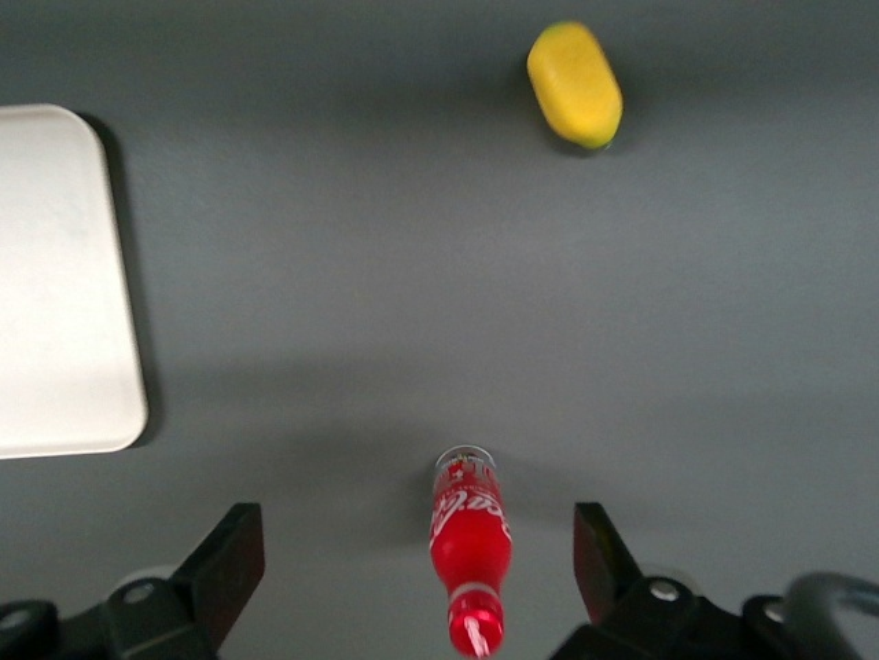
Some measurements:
If you stood in front of the camera looking at it, would the tray at [55, 275] be on your right? -> yes
To move the tray at [55, 275] off the picture by the shortest route, should it be slid right or left? -> left
